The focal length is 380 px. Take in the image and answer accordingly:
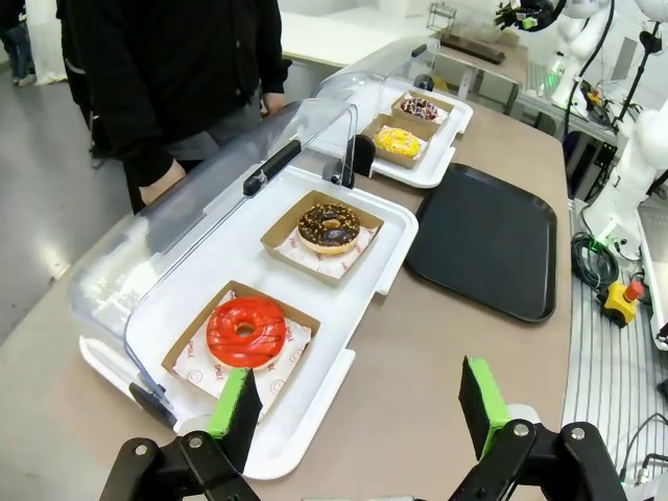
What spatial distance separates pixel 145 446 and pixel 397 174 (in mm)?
647

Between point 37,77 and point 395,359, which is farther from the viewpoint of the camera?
point 37,77

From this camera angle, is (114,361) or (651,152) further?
(651,152)

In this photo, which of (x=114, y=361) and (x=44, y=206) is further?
(x=44, y=206)

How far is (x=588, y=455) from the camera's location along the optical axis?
7.4cm

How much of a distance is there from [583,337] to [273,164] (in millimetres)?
726

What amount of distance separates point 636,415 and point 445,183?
0.634m

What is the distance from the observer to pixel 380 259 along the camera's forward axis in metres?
0.554

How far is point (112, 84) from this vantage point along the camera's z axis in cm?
45.1

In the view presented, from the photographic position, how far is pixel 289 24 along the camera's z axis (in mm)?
1482

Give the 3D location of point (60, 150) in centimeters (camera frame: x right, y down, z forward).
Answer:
(-189.1, -72.8, 206.0)

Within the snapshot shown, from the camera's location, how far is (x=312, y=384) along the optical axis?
0.415 m

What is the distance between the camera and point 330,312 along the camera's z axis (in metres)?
0.484

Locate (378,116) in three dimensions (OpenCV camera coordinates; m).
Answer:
(0.101, -0.315, 0.811)

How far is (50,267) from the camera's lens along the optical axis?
1453mm

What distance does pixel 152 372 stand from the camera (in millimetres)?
400

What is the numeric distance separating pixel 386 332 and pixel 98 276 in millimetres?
344

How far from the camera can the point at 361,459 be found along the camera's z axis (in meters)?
0.365

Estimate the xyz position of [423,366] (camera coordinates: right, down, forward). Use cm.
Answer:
(11.1, 13.8, 44.9)

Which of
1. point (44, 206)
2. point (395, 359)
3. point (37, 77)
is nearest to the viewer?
point (395, 359)

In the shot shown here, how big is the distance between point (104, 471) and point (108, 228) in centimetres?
163.7

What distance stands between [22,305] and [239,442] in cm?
183.4

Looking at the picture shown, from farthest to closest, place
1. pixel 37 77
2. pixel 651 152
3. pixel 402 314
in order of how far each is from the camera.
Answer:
1. pixel 37 77
2. pixel 651 152
3. pixel 402 314
